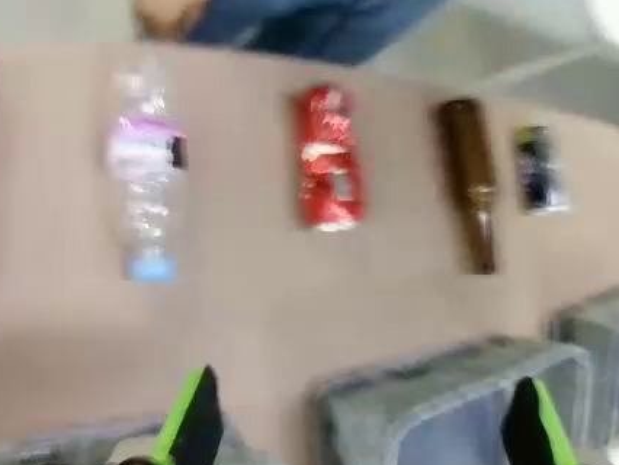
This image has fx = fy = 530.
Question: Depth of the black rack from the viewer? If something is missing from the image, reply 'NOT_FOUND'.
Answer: NOT_FOUND

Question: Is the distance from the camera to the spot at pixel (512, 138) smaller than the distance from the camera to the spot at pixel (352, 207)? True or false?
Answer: false

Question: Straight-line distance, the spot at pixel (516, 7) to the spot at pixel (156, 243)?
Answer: Close to 233.7 cm.

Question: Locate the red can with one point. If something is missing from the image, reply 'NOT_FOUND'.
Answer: (329, 178)

